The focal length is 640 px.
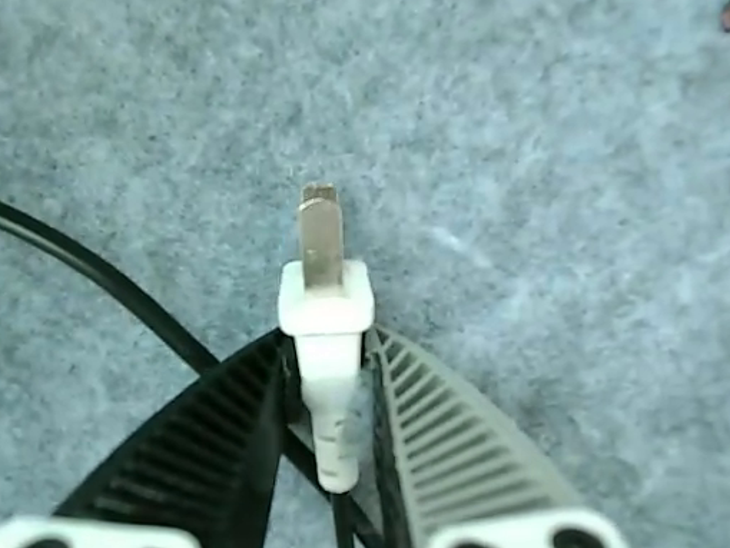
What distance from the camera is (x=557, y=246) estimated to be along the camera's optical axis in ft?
0.32

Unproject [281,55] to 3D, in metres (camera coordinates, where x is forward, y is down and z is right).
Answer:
(0.089, -0.031, -0.012)

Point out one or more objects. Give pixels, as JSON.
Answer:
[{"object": "white two-prong plug", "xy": [325, 315]}]

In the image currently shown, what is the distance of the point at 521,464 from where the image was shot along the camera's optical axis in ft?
0.29

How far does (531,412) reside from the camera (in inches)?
4.26

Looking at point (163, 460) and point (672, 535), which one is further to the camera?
point (672, 535)

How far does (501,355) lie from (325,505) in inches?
1.65

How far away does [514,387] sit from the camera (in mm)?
107

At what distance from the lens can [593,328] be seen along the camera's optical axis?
0.10 meters

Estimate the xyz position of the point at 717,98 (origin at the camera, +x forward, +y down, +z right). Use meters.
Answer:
(0.089, -0.024, 0.048)

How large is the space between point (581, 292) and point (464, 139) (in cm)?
3.0

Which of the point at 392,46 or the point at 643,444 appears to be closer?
the point at 392,46

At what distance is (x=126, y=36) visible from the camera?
89 mm

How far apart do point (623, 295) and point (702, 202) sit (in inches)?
0.68

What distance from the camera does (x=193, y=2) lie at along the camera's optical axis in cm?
8.7

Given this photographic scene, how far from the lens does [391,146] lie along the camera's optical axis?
9.3cm

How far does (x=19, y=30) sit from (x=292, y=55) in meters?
0.04
